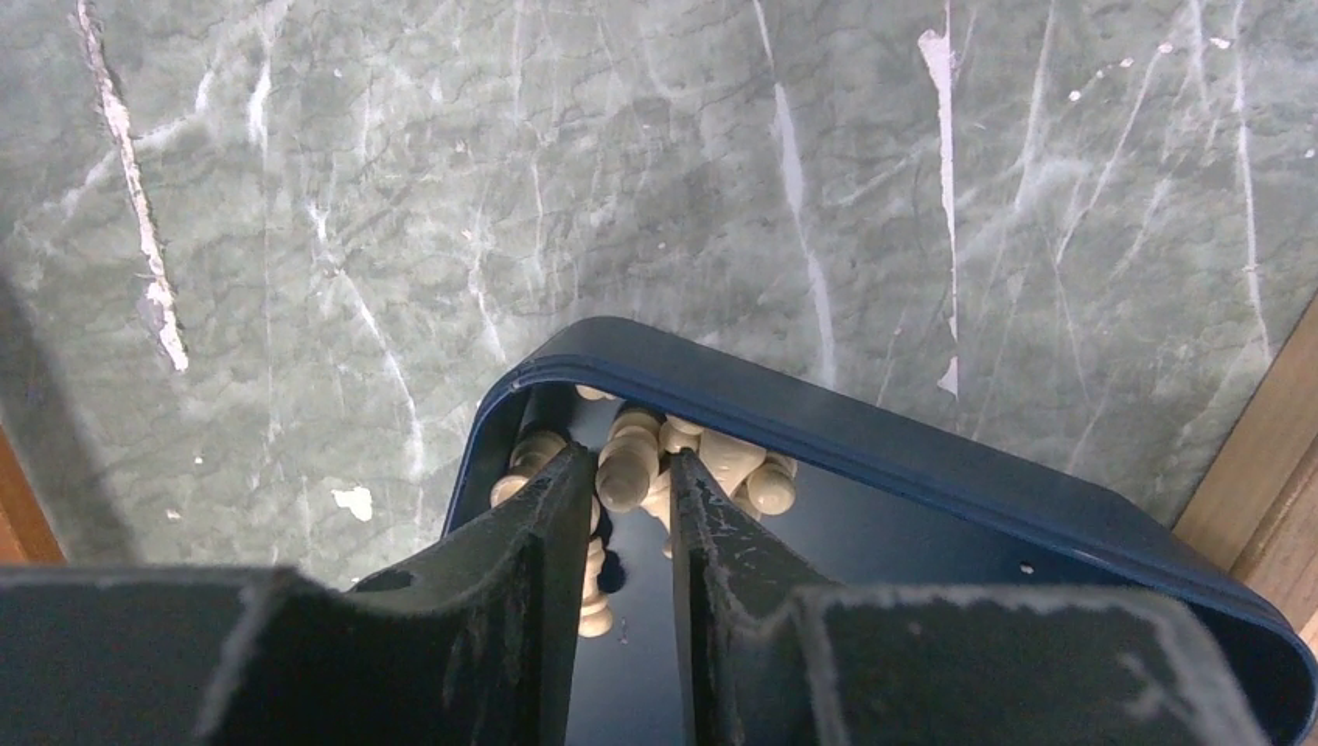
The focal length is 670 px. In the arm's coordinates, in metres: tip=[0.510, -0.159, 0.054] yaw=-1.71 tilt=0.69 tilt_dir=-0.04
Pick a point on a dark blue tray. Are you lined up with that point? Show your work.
Dark blue tray: pixel (871, 532)
Going straight down, the gripper lands at: (638, 432)
Gap right in the image ≈ 0.065 m
Gap up in the image ≈ -0.035 m
Image right, in the arm's axes = (cos(yaw), sin(yaw)) = (cos(-1.71), sin(-1.71)) = (-0.139, -0.990)
Image up, in the arm's axes = (-sin(yaw), cos(yaw)) = (0.990, -0.139)
Move = gap right × image right + gap up × image up = 0.065 × (-0.139, -0.990) + (-0.035) × (0.990, -0.139) = (-0.044, -0.059) m
New position = tip + move = (0.510, -0.159) + (-0.044, -0.059) = (0.466, -0.218) m
Length of the move = √((-0.044)² + (-0.059)²) = 0.074 m
Lined up (within 0.02 m)? 0.074 ≥ 0.02, so no
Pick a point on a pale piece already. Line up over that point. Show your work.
Pale piece already: pixel (597, 614)
Going straight down, the gripper lands at: (638, 432)
Gap right in the image ≈ -0.014 m
Gap up in the image ≈ -0.060 m
Image right, in the arm's axes = (cos(yaw), sin(yaw)) = (cos(-1.71), sin(-1.71)) = (-0.139, -0.990)
Image up, in the arm's axes = (-sin(yaw), cos(yaw)) = (0.990, -0.139)
Move = gap right × image right + gap up × image up = -0.014 × (-0.139, -0.990) + (-0.060) × (0.990, -0.139) = (-0.057, 0.022) m
New position = tip + move = (0.510, -0.159) + (-0.057, 0.022) = (0.453, -0.137) m
Length of the move = √((-0.057)² + 0.022²) = 0.061 m
Lined up before the move (within 0.02 m)? 0.061 ≥ 0.02, so no
